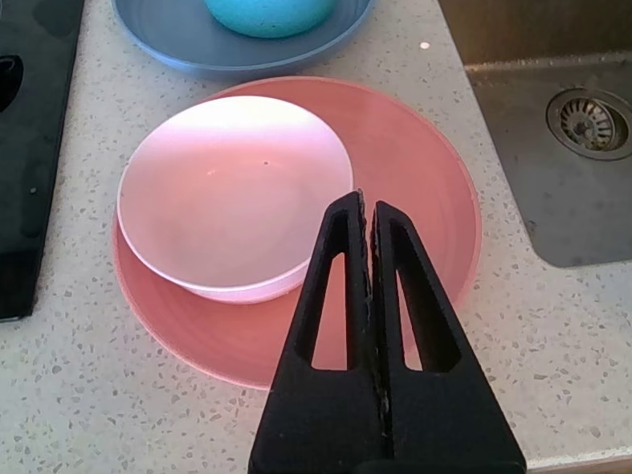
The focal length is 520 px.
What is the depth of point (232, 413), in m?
0.262
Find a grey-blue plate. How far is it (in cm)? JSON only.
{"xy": [175, 30], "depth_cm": 39.3}
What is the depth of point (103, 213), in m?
0.320
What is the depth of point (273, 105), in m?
0.300
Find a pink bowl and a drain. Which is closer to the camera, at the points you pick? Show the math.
Pink bowl: at (235, 177), depth ≈ 30.3 cm
Drain: at (596, 127), depth ≈ 63.3 cm
Comparison: 30.3 < 63.3
Closer: pink bowl
